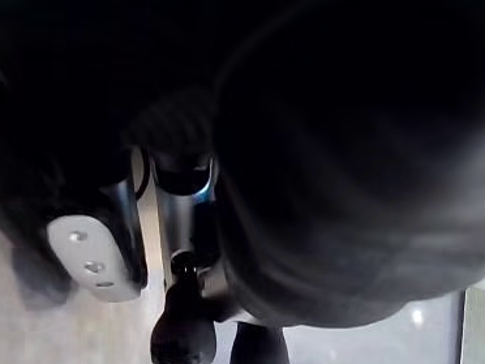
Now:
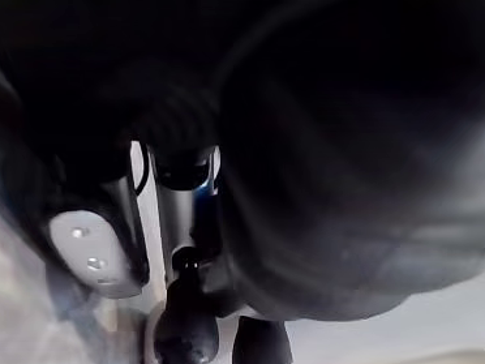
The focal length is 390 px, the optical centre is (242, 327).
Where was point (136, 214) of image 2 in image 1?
on the gripper
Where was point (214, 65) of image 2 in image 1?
on the gripper
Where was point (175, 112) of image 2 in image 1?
on the gripper
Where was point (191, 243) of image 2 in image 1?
on the gripper
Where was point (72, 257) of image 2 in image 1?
on the gripper
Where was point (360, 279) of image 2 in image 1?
on the gripper
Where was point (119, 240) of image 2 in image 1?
on the gripper
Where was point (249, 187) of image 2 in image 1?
on the gripper
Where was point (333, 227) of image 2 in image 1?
on the gripper
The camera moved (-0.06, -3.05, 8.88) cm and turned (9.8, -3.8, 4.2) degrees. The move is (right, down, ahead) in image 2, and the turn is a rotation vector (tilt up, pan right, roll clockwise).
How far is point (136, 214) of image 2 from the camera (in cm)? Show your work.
Match in image 1: it moves with the camera, so can't triangulate
Depth by eye ~ 9.8 cm
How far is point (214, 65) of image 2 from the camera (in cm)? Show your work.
Match in image 1: it moves with the camera, so can't triangulate
Depth by eye ~ 5.6 cm
